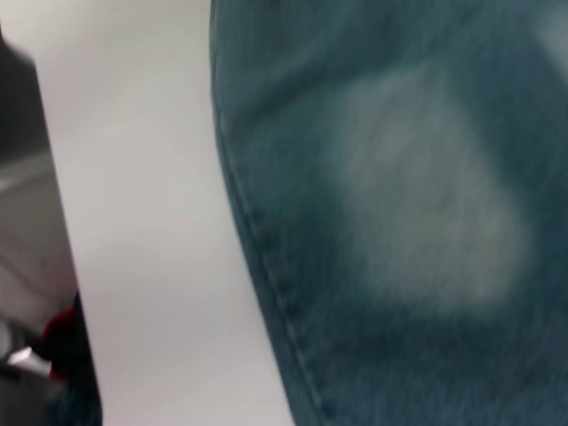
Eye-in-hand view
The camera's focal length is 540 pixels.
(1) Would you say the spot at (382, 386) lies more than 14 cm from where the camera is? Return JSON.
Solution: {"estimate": true}
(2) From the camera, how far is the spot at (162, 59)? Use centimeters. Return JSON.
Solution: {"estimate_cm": 41.7}
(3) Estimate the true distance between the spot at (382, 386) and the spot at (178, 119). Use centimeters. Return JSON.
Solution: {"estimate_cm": 22.7}
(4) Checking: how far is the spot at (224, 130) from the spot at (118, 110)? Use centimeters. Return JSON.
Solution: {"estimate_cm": 9.7}
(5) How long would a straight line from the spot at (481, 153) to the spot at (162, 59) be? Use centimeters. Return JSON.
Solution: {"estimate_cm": 24.9}
